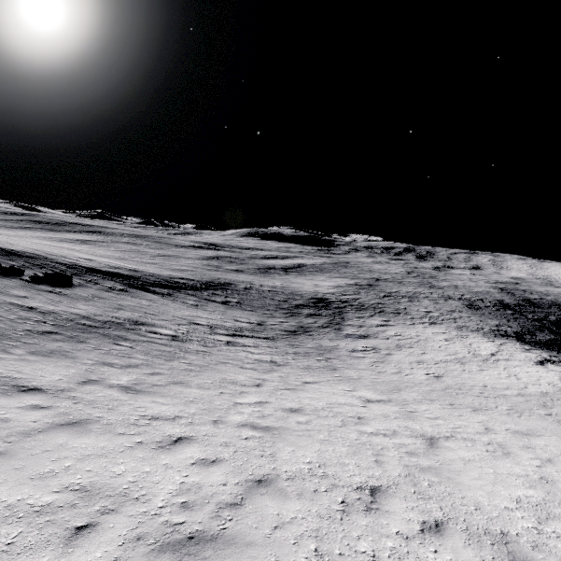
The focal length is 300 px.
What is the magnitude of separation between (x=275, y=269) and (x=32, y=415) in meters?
59.9

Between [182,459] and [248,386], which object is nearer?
[182,459]

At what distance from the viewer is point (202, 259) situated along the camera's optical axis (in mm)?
62753

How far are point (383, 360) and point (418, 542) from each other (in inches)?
638

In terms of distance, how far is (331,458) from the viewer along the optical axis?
22.7 ft

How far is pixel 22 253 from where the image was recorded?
26.2 meters

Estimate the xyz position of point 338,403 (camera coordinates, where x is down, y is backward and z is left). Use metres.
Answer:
(4.58, -11.16, -2.16)

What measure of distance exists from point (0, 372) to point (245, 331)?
610 inches

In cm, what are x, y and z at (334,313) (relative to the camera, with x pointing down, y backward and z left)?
(376, -3408, -620)

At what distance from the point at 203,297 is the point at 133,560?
2819 cm

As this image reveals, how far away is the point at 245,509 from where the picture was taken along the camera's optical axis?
15.7 feet

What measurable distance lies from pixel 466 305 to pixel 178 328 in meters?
43.7

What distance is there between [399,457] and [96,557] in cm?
659

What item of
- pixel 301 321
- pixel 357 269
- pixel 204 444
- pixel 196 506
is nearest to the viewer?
pixel 196 506

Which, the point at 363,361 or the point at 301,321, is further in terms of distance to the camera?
the point at 301,321

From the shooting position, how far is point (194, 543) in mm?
3965

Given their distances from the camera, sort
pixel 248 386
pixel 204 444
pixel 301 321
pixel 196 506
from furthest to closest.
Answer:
pixel 301 321, pixel 248 386, pixel 204 444, pixel 196 506

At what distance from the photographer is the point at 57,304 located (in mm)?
17026

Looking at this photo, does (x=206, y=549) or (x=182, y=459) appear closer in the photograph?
(x=206, y=549)

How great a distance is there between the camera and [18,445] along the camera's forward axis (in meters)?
5.31

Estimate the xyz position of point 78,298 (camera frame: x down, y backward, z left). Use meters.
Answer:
(1.17, -19.67, 13.09)

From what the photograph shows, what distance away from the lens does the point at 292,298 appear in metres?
38.5

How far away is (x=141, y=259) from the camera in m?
49.5
